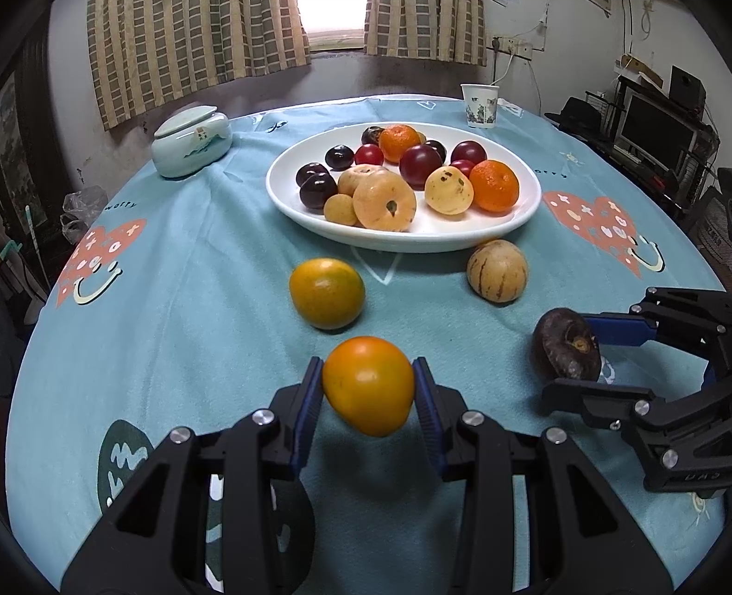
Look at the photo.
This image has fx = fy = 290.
Question: what depth is the tablecloth at (182, 294) at
Tell me briefly.
Answer: 17.8cm or so.

Question: Quick check: how far is the pale striped melon-like fruit at (497, 271) from the yellow-green citrus at (326, 293)? Tell me briefly.
Answer: 9.8cm

Question: How far does the tablecloth at (182, 294) sit from the paper cup at (479, 106)? Tell me briefly.
Answer: The distance is about 51.2cm.

Question: Depth check: which is nearer the camera, the pale striped melon-like fruit at (497, 271) or the white plate at (529, 206)? Tell me briefly.
Answer: The pale striped melon-like fruit is in front.

Question: How far away from the viewer does the paper cup at (479, 106) sit? Tell me briefly.
Answer: 38.6cm, roughly.

Question: The orange fruit at (368, 385): more than 20cm from the lens or not? (Y/N)
Answer: N

